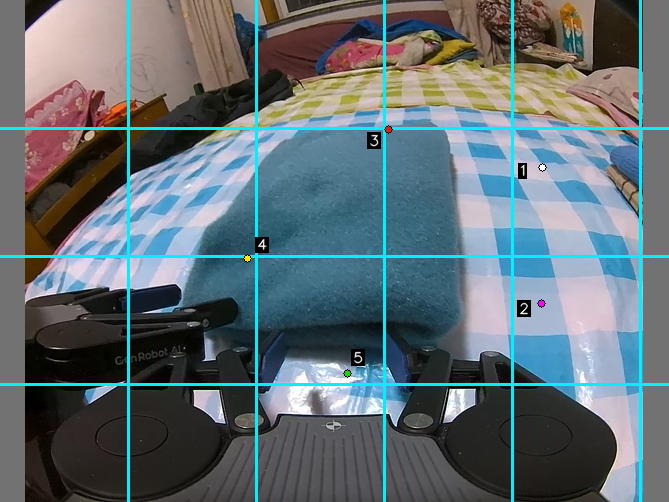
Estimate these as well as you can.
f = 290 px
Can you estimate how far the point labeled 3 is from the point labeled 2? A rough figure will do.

approximately 23cm

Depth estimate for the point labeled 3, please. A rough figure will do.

approximately 29cm

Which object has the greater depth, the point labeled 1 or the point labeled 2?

the point labeled 1

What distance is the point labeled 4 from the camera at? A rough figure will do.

approximately 22cm

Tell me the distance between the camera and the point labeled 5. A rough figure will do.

approximately 19cm

